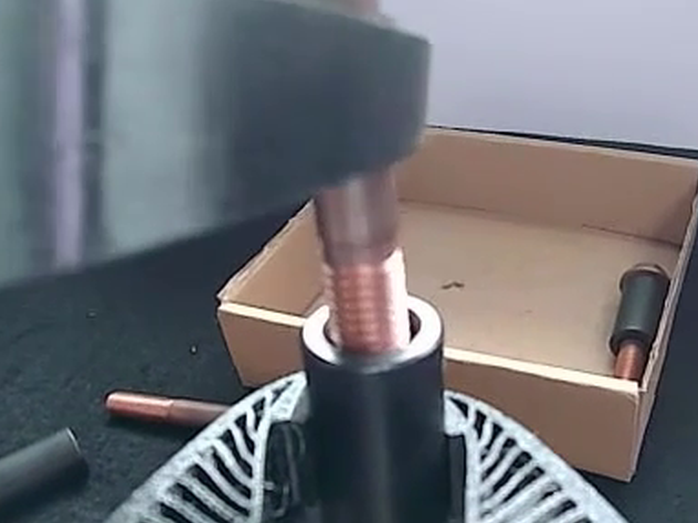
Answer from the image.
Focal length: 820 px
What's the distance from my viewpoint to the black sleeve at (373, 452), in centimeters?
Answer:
11.3 centimeters
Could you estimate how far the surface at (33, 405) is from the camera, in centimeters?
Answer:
34.2 centimeters
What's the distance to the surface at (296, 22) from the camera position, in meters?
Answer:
0.069 meters
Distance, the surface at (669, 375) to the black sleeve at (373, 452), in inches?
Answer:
9.2 inches
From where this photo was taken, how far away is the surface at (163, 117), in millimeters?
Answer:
65 millimeters
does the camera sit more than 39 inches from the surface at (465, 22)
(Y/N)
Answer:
N
